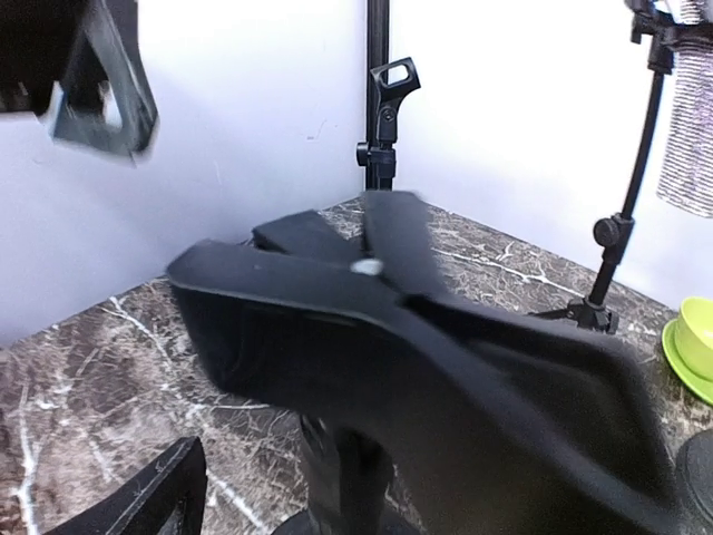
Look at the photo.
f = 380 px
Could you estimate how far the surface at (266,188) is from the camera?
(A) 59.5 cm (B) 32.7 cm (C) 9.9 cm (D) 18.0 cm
A
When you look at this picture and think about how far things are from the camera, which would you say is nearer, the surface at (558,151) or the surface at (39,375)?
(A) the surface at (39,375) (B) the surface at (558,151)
A
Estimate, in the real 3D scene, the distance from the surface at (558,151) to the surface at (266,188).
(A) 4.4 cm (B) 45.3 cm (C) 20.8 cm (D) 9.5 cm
B
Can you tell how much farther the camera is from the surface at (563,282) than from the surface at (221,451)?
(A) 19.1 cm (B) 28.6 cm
A
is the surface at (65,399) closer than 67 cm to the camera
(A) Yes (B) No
A
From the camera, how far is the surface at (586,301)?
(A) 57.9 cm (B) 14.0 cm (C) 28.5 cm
C
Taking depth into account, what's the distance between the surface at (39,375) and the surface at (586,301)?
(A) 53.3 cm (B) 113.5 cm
A
